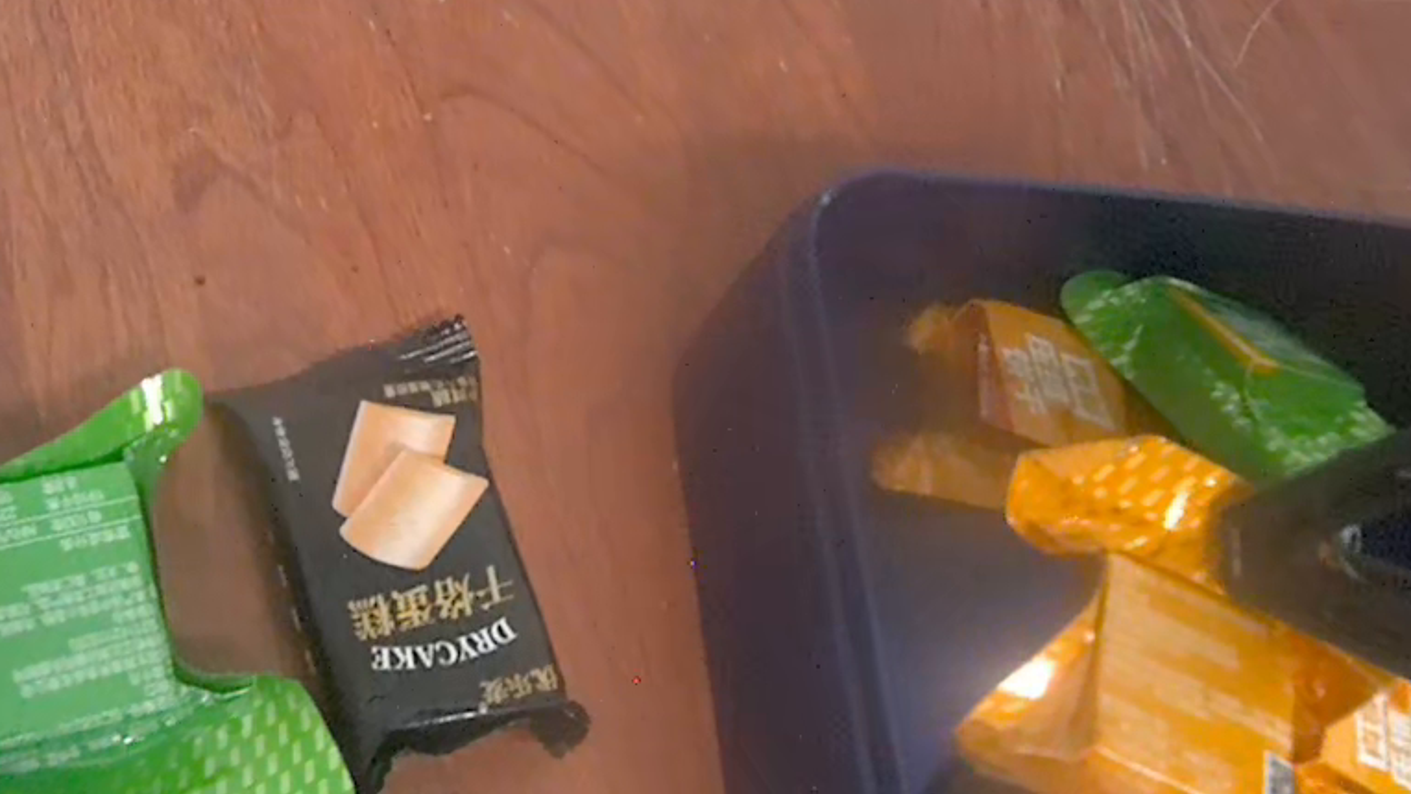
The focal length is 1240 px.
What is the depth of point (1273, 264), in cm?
28.5
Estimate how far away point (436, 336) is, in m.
0.253
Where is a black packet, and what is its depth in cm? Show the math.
Location: (427, 641)
Edges: (338, 355), (475, 739)
Size in the image = sqrt((475 - 338)**2 + (739 - 355)**2) = 408 px
True size ~ 7.5 cm
Distance = focal length * true size / size in the image = 1240 * 7.5 / 408 = 22.8 cm
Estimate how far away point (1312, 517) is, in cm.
20.7
